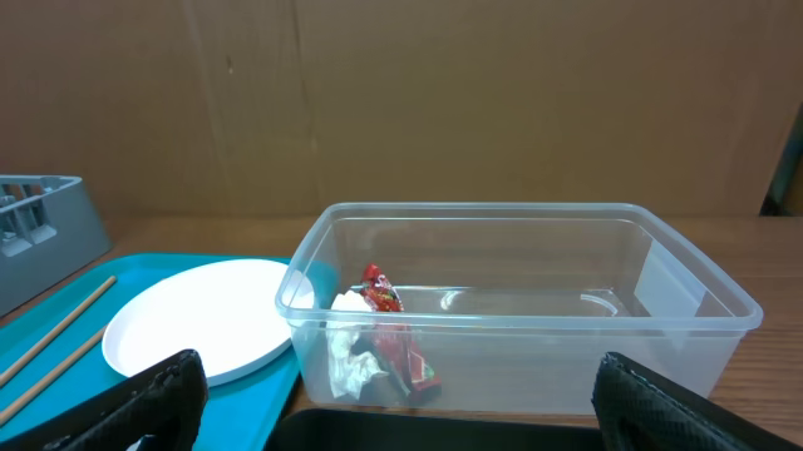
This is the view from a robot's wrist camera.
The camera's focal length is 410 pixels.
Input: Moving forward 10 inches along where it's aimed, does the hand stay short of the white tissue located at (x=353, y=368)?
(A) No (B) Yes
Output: (A)
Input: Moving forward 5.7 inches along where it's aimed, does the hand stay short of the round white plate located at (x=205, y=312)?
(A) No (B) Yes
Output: (B)
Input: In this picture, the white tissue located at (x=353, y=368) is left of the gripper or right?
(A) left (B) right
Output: (A)
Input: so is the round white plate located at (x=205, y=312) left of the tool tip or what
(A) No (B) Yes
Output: (B)
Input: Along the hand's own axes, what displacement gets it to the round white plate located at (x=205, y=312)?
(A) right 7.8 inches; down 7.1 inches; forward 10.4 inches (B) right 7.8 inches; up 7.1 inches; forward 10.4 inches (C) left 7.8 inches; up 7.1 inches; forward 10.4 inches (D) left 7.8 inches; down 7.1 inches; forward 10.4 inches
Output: (D)
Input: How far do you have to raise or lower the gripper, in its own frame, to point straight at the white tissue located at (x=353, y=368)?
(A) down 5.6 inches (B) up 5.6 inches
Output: (A)
